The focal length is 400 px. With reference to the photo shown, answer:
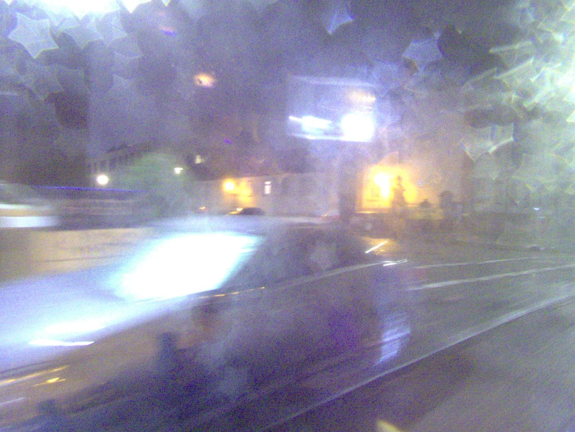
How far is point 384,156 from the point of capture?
3740 centimetres

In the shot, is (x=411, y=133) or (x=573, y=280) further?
(x=411, y=133)

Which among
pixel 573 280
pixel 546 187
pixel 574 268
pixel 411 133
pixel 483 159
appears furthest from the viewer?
pixel 546 187

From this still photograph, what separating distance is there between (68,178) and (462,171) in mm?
36538

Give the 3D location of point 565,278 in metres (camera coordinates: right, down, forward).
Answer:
(6.56, 1.42, 9.84)

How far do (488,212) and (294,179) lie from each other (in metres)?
20.2

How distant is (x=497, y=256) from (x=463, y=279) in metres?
6.07

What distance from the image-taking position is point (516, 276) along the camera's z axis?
1032 centimetres

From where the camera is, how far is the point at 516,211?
3805 centimetres

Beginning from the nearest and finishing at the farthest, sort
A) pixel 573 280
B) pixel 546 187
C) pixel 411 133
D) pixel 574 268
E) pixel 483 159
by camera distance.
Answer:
pixel 573 280, pixel 574 268, pixel 483 159, pixel 411 133, pixel 546 187

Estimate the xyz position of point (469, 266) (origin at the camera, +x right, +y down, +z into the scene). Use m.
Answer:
(5.01, 1.35, 11.32)

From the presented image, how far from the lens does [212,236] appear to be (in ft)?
10.1

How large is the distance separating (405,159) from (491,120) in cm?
719

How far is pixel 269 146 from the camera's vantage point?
175 feet

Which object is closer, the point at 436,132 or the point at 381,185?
the point at 436,132

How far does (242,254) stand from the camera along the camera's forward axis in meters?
3.48

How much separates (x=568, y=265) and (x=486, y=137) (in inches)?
932

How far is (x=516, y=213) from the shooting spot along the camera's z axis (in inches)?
1498

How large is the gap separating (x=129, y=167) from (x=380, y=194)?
30371 mm

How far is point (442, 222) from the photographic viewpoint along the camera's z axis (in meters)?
29.2

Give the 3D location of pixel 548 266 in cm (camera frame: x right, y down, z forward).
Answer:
(759, 142, 1209)

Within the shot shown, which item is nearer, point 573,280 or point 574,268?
point 573,280

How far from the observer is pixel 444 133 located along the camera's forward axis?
3319cm
